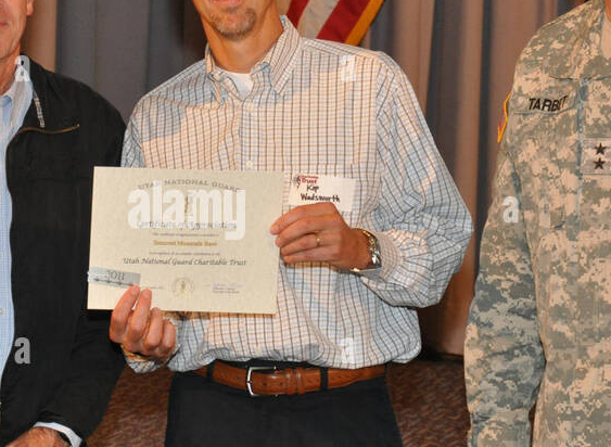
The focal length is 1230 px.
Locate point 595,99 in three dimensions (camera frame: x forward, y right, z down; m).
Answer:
(2.32, 0.52, -0.23)

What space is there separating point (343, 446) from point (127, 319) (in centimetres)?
51

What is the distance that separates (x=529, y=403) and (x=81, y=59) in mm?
5302

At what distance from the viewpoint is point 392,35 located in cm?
689

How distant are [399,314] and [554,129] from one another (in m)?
0.52

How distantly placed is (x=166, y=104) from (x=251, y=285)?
0.56 metres

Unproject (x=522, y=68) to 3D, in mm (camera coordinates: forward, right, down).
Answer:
(2500, 425, -304)

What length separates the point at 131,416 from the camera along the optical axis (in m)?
5.51

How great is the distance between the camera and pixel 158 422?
5.41m

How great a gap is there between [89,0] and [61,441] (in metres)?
5.23

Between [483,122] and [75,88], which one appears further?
[483,122]

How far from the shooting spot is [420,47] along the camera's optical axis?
6787 mm

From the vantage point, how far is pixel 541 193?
2370 millimetres

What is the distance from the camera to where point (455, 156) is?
6.82 m

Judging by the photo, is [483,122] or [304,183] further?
[483,122]

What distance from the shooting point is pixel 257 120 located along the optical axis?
2567 millimetres

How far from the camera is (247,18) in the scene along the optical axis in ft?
8.28

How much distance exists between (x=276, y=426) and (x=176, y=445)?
0.22 meters

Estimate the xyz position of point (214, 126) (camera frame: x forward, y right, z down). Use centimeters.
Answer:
(260, -19, -20)

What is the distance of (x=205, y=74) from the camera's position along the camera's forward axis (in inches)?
104
